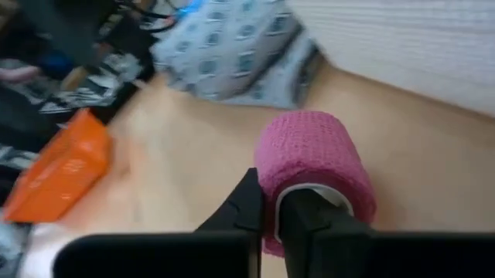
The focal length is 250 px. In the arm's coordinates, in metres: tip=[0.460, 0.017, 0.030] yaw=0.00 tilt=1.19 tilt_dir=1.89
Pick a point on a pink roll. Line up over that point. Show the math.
Pink roll: at (313, 165)
Where the gripper would land: (271, 181)
Offset right in the image ≈ 0.026 m
Offset up in the image ≈ -0.012 m (measured parallel to the ground, though from here the point appears above the landing spot)
Image right, in the arm's axes = (cos(yaw), sin(yaw)) = (cos(0.00), sin(0.00)) = (1.000, 0.000)
Image up, in the arm's axes = (-sin(yaw), cos(yaw)) = (0.000, 1.000)
Move = offset right × image right + offset up × image up = 0.026 × (1.000, 0.000) + (-0.012) × (0.000, 1.000) = (0.026, -0.012) m
Target = tip + move = (0.460, 0.017) + (0.026, -0.012) = (0.486, 0.005) m
Distance to move = √(0.026² + (-0.012)²) = 0.029 m
Lined up to begin with (within 0.02 m)? 0.029 ≥ 0.02, so no
